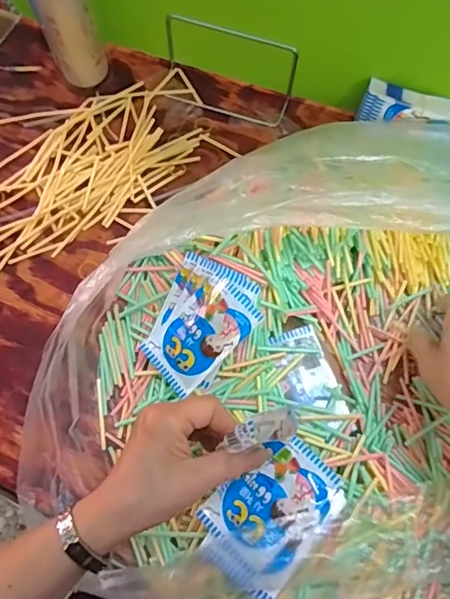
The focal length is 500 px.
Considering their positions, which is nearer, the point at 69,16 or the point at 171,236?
the point at 171,236

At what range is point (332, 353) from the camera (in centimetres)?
49.7

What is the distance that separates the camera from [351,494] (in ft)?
1.389

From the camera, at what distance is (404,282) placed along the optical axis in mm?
514

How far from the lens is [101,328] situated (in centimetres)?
50.0

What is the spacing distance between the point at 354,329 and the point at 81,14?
42.0cm

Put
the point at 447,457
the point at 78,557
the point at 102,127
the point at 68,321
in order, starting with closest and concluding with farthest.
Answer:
1. the point at 78,557
2. the point at 68,321
3. the point at 447,457
4. the point at 102,127

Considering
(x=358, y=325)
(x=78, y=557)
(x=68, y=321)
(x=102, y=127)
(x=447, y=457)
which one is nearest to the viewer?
(x=78, y=557)

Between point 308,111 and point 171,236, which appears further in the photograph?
point 308,111

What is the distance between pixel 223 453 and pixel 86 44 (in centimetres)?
45.4

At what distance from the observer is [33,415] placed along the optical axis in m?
0.423

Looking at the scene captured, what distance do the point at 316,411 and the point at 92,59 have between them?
0.450 metres

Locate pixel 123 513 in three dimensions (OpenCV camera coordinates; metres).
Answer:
(-0.066, 0.139, 0.327)

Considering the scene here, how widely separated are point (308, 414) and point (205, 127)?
0.344 meters

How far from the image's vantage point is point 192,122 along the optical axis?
1.918ft

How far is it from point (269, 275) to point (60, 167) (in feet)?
0.860

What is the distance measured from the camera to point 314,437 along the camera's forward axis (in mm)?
447

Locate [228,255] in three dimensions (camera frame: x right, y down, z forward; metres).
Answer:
(0.004, -0.043, 0.486)

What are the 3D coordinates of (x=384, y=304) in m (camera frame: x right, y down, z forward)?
(0.162, 0.005, 0.515)

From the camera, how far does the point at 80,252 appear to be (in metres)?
0.537

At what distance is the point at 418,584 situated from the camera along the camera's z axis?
380 millimetres

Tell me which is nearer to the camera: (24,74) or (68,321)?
(68,321)

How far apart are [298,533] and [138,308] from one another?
0.252m
